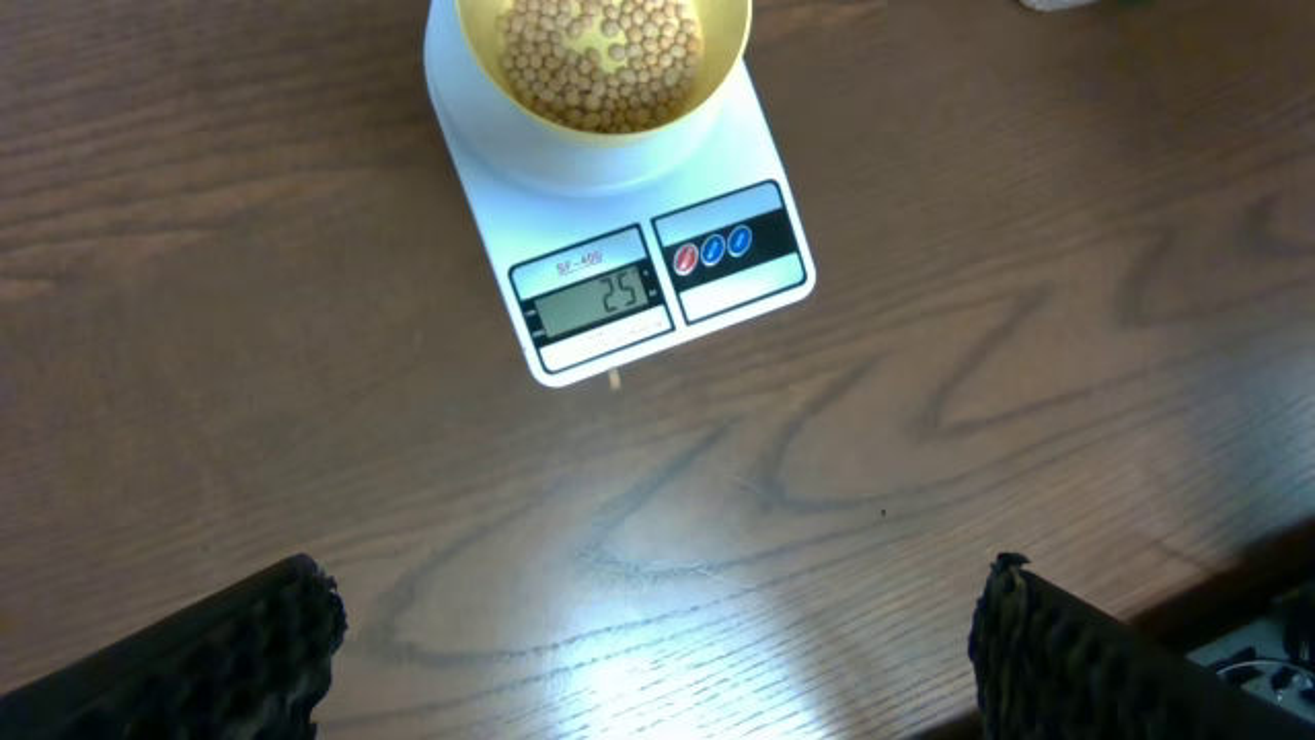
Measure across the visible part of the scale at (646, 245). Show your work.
Actual size ≈ 15.0 cm
Edge pixels: (470, 204), (757, 101)
Size in pixels = √((757 − 470)² + (204 − 101)²) = 305 px
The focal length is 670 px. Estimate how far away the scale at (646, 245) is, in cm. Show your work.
Depth = focal length × actual size / size in pixels = 670 × 15.0 / 305 = 33.0 cm
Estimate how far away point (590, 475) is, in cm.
34.1
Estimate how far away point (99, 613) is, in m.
0.310
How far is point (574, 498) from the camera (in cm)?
34.0
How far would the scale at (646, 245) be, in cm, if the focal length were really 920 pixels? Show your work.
Depth = focal length × actual size / size in pixels = 920 × 15.0 / 305 = 45.2 cm
